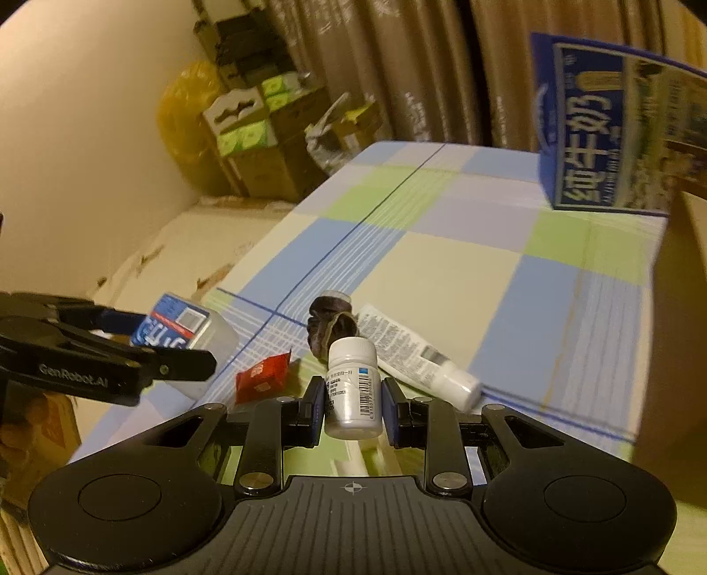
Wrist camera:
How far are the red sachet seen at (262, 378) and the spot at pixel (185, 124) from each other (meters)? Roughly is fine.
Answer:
It comes to 1.33 m.
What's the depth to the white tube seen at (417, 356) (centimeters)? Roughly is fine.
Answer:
Estimated at 26 cm.
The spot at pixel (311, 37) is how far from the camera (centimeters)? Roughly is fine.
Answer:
Depth: 128 cm.
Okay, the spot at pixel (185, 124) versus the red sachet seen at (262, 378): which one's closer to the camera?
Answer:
The red sachet seen at (262, 378) is closer to the camera.
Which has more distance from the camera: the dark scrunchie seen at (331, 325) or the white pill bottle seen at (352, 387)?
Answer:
The dark scrunchie is the more distant one.
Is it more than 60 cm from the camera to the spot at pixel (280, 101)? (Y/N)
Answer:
Y
